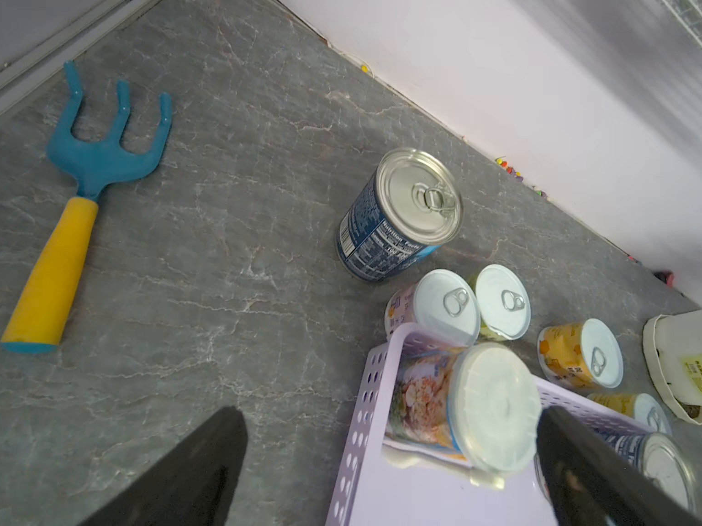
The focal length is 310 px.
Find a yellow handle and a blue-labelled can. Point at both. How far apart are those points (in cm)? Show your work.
Yellow handle: pixel (33, 333), depth ≈ 19.0 cm
Blue-labelled can: pixel (402, 218), depth ≈ 24.3 cm
Gap across the image ≈ 24.2 cm
Depth gap = 24.3 − 19.0 = 5.3 cm
Straight-line distance = √(gap across the image² + depth gap²) = √(24.2² + 5.3²) = 24.8 cm
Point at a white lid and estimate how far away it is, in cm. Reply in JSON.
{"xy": [493, 403], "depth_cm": 17.8}
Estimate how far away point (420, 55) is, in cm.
43.9
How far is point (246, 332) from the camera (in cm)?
26.3
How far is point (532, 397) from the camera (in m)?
0.191
